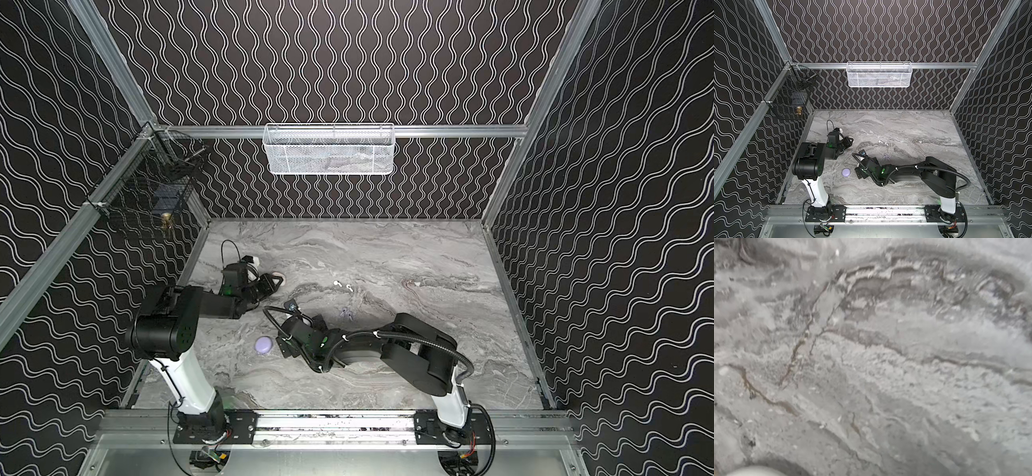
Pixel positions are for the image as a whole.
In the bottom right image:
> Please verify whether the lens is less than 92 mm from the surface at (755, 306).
No.
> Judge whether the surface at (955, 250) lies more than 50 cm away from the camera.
No.
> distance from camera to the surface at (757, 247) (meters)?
About 0.184 m.
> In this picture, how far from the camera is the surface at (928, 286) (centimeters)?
About 19.7 cm.
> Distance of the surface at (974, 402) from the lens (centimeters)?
About 16.9 cm.
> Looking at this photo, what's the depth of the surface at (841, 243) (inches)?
About 7.8 in.
